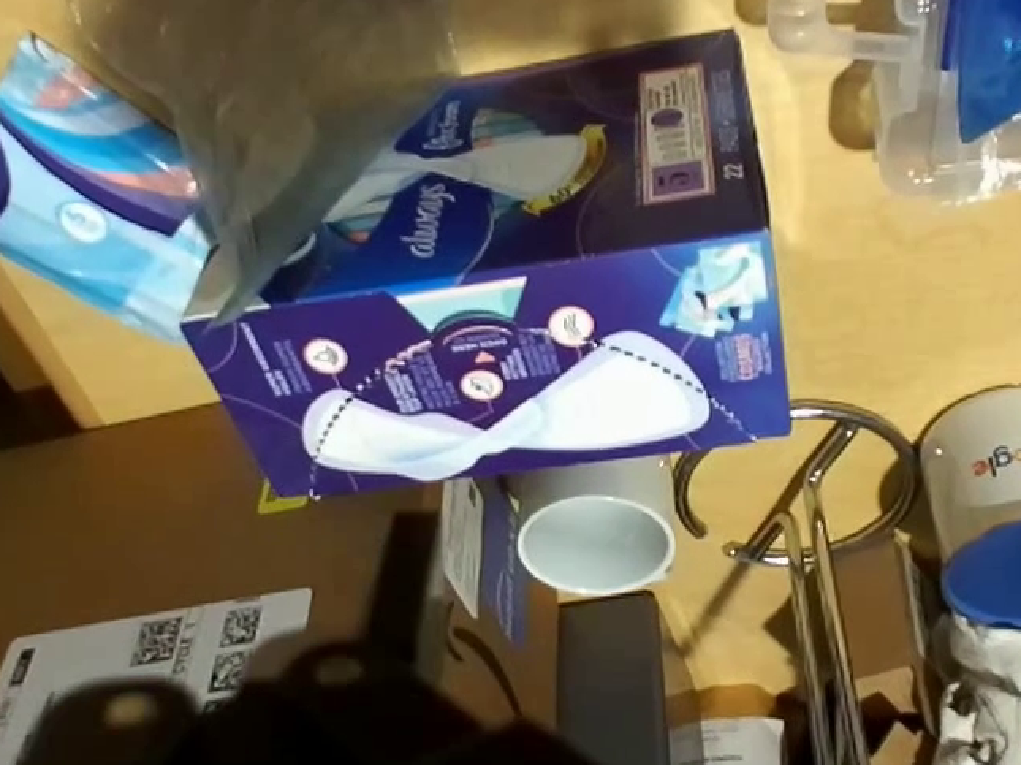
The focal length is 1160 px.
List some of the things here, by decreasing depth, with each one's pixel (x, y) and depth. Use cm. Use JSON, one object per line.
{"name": "white cup", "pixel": [603, 528], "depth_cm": 57.9}
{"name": "cardboard box", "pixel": [567, 262], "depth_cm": 37.4}

